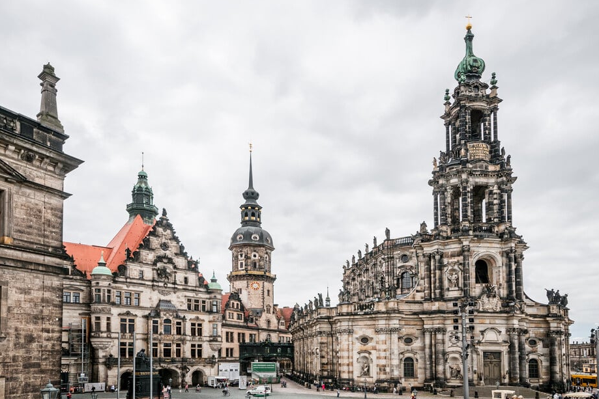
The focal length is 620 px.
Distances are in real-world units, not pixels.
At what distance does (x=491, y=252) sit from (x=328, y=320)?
72.8 ft

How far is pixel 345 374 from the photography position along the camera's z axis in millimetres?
65313

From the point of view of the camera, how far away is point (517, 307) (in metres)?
63.5

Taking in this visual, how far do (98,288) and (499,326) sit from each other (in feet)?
139

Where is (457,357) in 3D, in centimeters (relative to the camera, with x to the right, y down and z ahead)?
(1592, 1599, 6256)

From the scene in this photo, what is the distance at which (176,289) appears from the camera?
74.7 meters

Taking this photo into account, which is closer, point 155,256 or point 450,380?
point 450,380

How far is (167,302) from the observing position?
73149 millimetres

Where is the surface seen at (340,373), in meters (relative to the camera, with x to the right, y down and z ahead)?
(4.38, 18.63, 66.06)

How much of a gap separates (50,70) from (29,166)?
14.1 ft

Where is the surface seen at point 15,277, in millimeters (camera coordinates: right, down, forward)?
(-9376, 2581, 20417)

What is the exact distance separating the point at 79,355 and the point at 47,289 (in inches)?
1835

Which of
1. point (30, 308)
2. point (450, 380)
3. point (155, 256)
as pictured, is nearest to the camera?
point (30, 308)

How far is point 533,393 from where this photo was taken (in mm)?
59693

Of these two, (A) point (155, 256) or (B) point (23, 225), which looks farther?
(A) point (155, 256)

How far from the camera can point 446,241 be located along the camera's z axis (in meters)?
65.4

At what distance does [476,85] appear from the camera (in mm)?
70111

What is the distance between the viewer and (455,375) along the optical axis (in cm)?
6227

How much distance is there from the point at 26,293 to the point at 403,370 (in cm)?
4964

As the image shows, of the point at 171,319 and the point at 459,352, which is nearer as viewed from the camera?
the point at 459,352

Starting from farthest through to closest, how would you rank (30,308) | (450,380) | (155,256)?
(155,256), (450,380), (30,308)

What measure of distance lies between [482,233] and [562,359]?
1549 cm

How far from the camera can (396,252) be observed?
76647 millimetres
